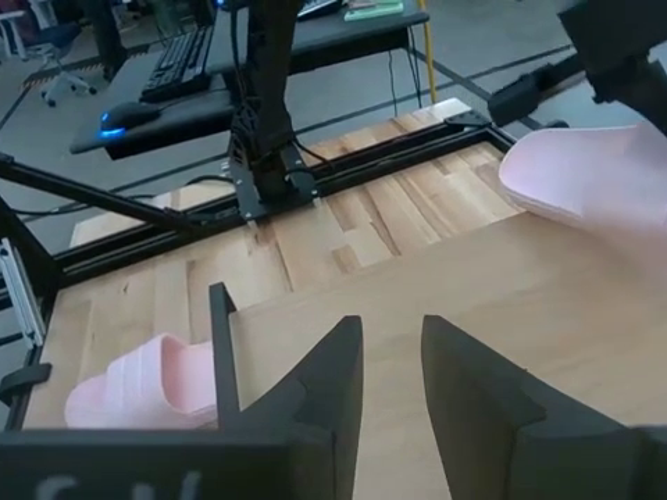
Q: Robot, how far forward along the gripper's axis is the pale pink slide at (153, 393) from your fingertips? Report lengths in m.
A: around 0.26 meters
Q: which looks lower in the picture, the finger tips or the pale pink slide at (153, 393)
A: the pale pink slide at (153, 393)
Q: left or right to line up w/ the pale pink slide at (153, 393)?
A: left
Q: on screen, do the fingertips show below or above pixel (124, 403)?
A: above
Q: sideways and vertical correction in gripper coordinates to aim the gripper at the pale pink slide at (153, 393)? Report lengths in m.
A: left 0.21 meters, then down 0.22 meters
